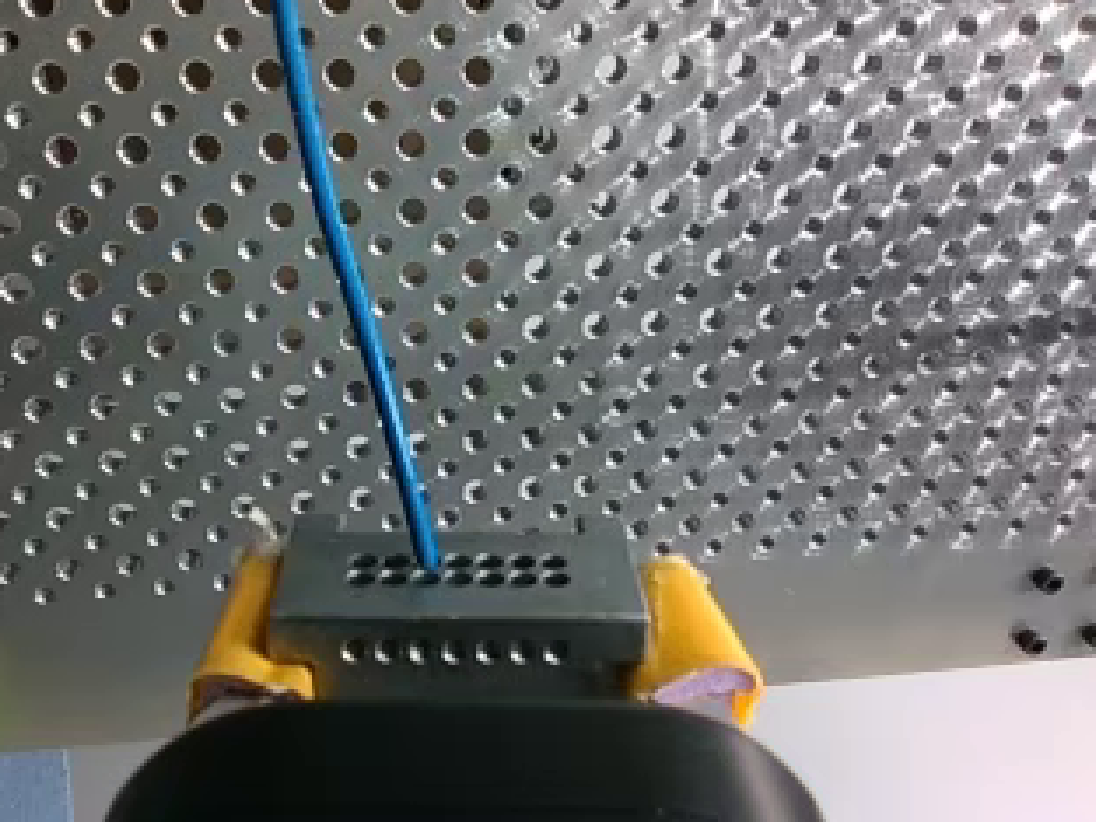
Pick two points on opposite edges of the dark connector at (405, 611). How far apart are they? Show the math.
True span ≈ 4.2 cm
Endpoints: (272, 606), (643, 620)
Span in pixels = √((643 - 272)² + (620 - 606)²) = 371 px
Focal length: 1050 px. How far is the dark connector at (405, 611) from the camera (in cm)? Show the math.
Depth = focal length · true span / span in pixels = 1050 · 4.2 / 371 = 11.9 cm
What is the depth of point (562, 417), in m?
0.36
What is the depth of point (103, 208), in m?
0.31
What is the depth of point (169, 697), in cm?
39.2
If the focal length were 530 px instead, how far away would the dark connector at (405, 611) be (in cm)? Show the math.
Depth = focal length · true span / span in pixels = 530 · 4.2 / 371 = 6.0 cm
